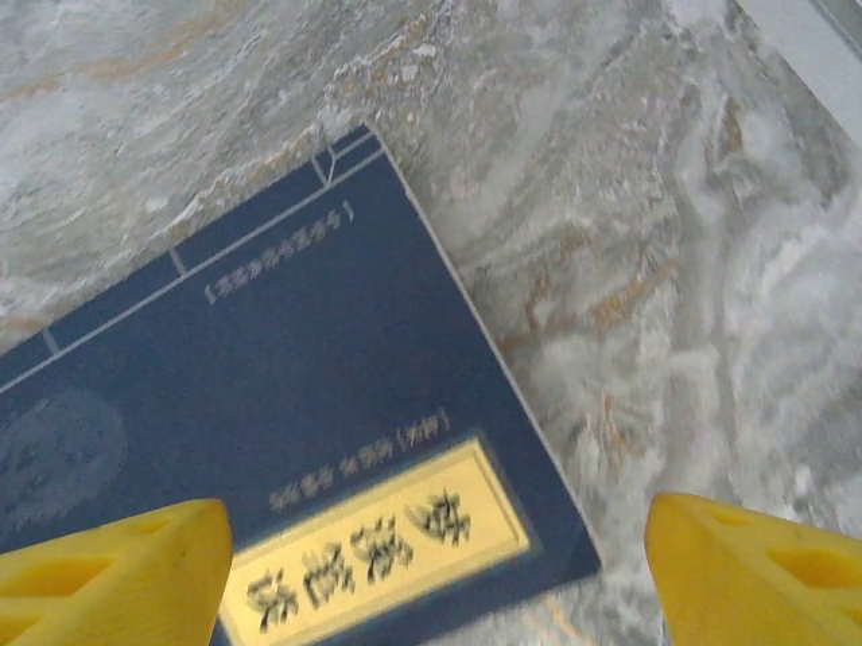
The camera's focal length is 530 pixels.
(1) Need the left-right offset of the blue book at [270, 444] wrt the fingertips. Answer in inches.
Solution: left 1.8
(2) I need the approach-axis distance from the fingertips to the blue book at [270, 444]. Answer in inches. Digits only.
Solution: 1.9
